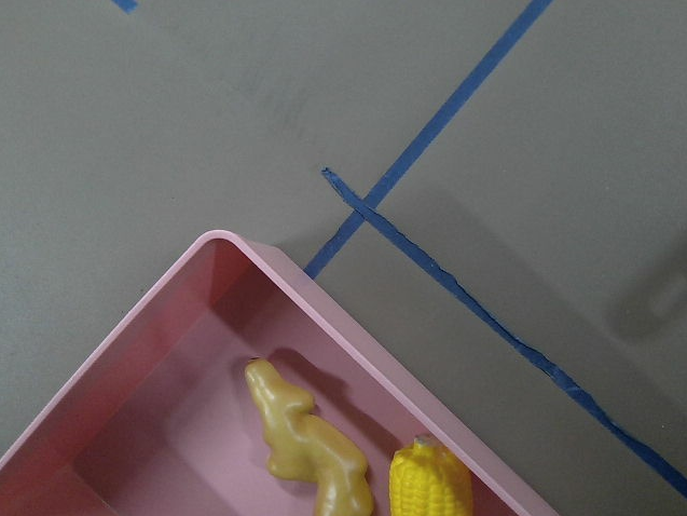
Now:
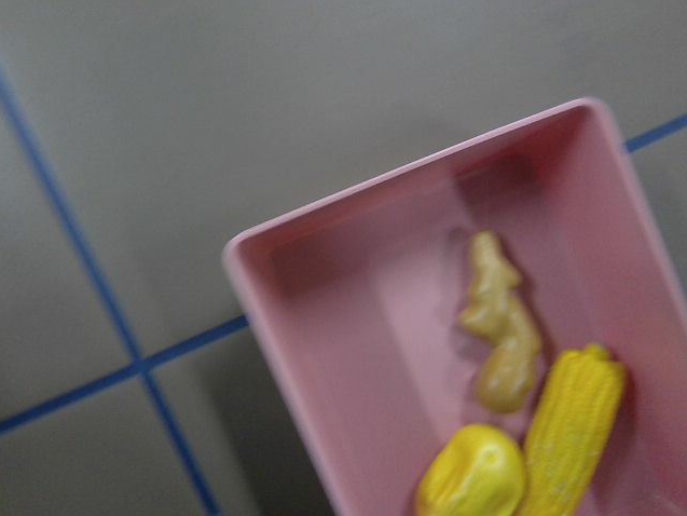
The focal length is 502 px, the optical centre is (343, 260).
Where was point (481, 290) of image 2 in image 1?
[270, 433]
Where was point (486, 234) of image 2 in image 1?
[254, 366]
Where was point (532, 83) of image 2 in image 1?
[248, 170]
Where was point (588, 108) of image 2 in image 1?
[218, 239]
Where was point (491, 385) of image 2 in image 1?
out of view
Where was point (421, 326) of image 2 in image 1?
[250, 475]
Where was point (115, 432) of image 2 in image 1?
out of view
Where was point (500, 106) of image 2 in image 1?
[226, 209]
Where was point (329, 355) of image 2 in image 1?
out of view
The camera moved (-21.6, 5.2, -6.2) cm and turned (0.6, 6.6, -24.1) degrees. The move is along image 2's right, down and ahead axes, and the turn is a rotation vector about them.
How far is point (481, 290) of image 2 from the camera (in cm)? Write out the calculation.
Match in image 1: (270, 433)
Lens distortion: small
With the camera's turn undone = (270, 433) rotated by (-0.6, -6.6, 24.1) degrees = (142, 386)
Disparity in x = 142 - 481 = -339 px
Pixels from centre = 142 - 343 = -201 px
Depth = (focal length * move right - pixels from centre * move ahead) / disparity = (502 * (-21.6) - (-201) * (-6.2)) / (-339) = (-10843.2 - 1246.2) / (-339) = -12089.4 / (-339) = 35.7 cm
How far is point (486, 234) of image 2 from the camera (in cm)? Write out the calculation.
Match in image 1: (254, 366)
Lens distortion: small
With the camera's turn undone = (254, 366) rotated by (-0.6, -6.6, 24.1) degrees = (156, 315)
Disparity in x = 156 - 486 = -330 px
Pixels from centre = 156 - 343 = -187 px
Depth = (focal length * move right - pixels from centre * move ahead) / disparity = (502 * (-21.6) - (-187) * (-6.2)) / (-330) = (-10843.2 - 1159.4) / (-330) = -12002.6 / (-330) = 36.4 cm
